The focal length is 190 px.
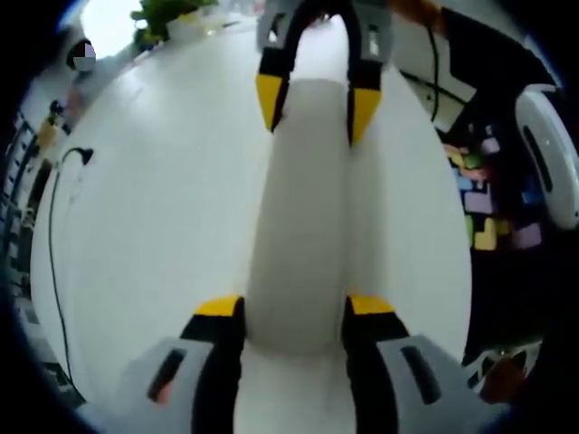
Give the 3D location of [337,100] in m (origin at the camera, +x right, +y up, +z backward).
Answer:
(0.041, 0.108, -0.152)

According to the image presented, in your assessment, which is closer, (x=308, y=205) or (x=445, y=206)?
(x=308, y=205)

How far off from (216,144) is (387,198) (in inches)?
6.79

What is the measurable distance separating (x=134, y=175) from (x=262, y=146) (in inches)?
6.48

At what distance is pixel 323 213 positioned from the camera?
0.110 meters

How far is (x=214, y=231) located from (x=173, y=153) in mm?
114

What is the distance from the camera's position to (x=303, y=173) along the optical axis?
120 mm

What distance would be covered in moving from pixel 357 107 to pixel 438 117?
1.841 meters

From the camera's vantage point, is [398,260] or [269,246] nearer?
[269,246]

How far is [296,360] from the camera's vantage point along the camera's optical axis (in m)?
0.106

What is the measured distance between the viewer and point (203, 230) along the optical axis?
14.1 cm

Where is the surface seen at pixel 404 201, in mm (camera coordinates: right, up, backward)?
(98, 12, -149)

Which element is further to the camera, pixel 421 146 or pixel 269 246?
pixel 421 146

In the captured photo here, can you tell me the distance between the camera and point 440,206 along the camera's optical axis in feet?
0.482

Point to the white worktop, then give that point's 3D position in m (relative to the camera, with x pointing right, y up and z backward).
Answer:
[153, 209], at (-0.139, 0.005, -0.148)

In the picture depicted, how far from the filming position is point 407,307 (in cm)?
11.7

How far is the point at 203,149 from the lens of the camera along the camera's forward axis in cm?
17.1

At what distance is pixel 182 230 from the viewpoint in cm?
14.0

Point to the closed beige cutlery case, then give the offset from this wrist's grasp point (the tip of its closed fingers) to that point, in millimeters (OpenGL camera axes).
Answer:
(298, 226), offset (4, 44, 17)
